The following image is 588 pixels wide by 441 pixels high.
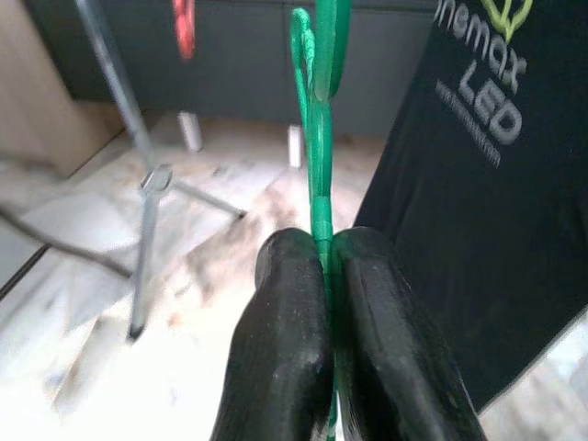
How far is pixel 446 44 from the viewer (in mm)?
465

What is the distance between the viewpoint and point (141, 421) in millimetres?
754

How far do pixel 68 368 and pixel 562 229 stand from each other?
960 millimetres

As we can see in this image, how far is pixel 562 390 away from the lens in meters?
0.769

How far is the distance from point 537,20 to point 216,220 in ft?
3.109

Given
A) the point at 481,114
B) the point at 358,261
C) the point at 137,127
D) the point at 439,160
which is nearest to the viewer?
the point at 358,261

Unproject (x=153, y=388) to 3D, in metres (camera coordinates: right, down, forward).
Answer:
(-0.307, 0.363, 0.798)

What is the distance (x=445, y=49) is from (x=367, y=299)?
1.634 ft

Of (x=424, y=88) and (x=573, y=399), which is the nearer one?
(x=424, y=88)

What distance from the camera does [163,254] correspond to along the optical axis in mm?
1050

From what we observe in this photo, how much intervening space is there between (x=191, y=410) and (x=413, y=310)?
2.727 feet

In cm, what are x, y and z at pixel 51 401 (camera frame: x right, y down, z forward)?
(-52.0, 38.6, 78.8)

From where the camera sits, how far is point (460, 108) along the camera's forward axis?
454 millimetres

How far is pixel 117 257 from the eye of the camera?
3.452ft

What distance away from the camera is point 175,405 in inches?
30.38

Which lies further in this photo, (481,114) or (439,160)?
(439,160)

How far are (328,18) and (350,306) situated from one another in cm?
5.7

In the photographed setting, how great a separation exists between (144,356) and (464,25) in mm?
868

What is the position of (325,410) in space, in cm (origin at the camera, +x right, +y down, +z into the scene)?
(0.5, 3.0, 5.9)

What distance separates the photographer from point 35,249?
1.081 m

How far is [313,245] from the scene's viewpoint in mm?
86

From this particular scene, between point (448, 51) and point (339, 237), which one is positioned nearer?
point (339, 237)

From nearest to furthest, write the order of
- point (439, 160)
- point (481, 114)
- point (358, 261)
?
point (358, 261)
point (481, 114)
point (439, 160)
